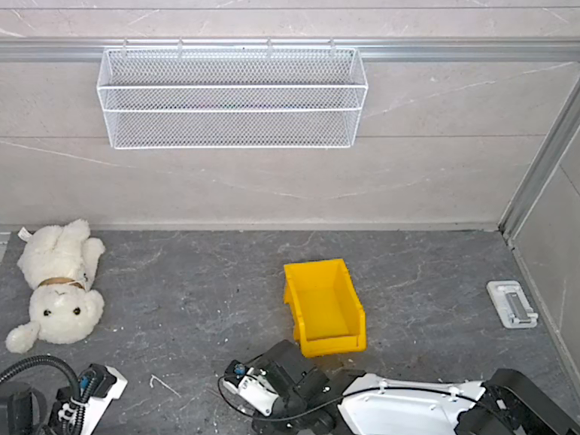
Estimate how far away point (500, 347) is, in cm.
104.0
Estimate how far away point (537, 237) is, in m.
1.190
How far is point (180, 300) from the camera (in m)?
1.111
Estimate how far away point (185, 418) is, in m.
0.942
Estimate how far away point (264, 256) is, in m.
1.190
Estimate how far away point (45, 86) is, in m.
1.005
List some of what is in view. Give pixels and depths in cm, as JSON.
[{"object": "small metal hex key", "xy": [165, 384], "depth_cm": 98.8}, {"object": "small white plastic tray", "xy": [508, 297], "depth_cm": 109.7}]
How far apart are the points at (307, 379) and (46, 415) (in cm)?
33.7
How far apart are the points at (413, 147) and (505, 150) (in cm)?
19.1
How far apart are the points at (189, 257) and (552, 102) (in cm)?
76.8
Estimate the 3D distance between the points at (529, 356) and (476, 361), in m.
0.104
